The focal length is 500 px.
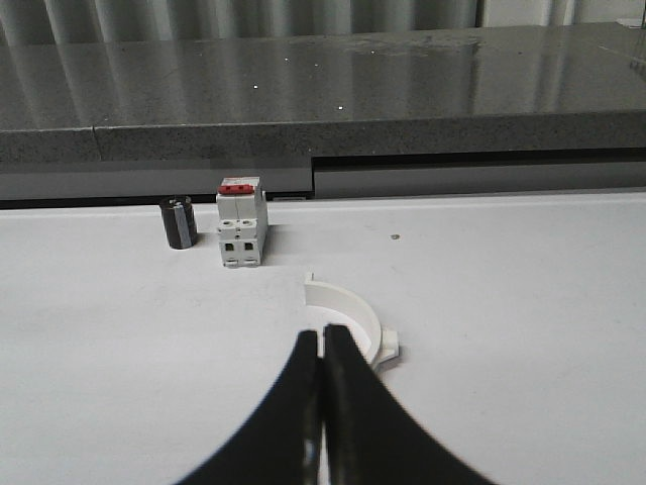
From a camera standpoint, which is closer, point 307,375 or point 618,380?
point 307,375

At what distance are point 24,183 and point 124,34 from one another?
0.575m

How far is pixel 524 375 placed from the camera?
33.3 cm

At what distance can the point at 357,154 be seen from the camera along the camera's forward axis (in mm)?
533

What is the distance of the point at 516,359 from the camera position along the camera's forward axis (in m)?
0.347

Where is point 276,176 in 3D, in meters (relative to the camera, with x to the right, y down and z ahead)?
(-0.050, -0.063, 0.571)

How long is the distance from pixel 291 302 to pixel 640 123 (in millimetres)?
395

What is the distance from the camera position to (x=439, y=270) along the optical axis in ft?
1.455

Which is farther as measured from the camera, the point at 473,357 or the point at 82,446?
the point at 473,357

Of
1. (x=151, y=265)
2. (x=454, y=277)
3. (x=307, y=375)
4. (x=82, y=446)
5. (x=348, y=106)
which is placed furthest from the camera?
(x=348, y=106)

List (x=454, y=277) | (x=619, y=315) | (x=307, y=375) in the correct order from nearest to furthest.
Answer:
(x=307, y=375)
(x=619, y=315)
(x=454, y=277)

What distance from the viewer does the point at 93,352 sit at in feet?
1.223

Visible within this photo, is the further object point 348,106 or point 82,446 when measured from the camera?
point 348,106

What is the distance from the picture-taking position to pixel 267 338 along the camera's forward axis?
37.7cm

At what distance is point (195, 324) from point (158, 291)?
2.45 inches

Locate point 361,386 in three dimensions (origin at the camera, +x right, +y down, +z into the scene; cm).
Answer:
(0.7, 2.7, 8.6)

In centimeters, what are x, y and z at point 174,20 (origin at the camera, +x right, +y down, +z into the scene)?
(-30.0, -43.2, 103.1)

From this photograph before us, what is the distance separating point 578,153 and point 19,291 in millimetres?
580

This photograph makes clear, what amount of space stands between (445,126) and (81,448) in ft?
1.374

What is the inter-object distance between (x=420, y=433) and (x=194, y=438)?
0.266 metres

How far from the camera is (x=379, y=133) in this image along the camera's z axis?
519 millimetres

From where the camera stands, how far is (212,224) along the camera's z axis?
0.535 meters

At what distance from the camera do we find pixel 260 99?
0.598 metres
